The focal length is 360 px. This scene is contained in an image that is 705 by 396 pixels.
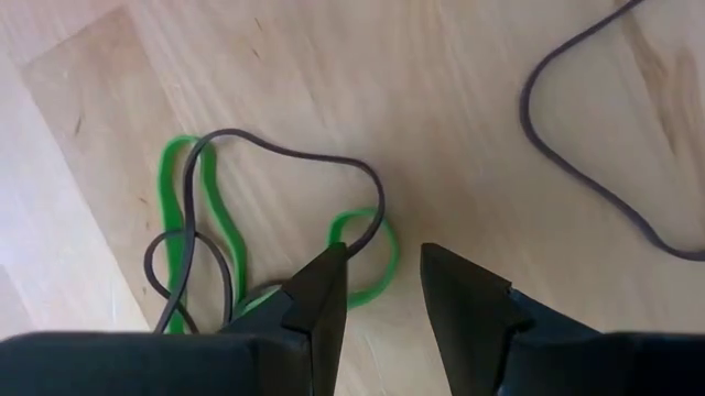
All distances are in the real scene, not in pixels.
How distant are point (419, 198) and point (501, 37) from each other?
0.06 meters

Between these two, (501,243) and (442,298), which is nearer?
(442,298)

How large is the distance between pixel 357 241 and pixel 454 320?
0.145 feet

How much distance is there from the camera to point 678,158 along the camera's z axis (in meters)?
0.11

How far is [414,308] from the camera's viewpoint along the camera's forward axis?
0.400ft

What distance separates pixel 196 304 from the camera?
0.434 ft

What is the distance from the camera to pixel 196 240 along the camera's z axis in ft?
0.42

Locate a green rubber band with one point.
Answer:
(393, 255)

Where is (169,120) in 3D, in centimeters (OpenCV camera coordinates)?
(-6.6, -2.9, 12.5)

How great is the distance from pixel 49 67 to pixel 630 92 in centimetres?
19.5

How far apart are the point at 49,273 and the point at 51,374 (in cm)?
13.7

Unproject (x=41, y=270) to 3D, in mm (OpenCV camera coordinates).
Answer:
(-124, 27, 139)

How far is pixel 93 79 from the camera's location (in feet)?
0.42

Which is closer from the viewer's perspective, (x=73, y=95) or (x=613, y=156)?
(x=613, y=156)

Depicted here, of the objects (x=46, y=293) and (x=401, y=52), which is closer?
(x=401, y=52)

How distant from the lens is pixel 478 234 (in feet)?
0.38

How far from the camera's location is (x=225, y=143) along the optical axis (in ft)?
0.41

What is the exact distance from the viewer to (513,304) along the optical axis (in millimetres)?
67
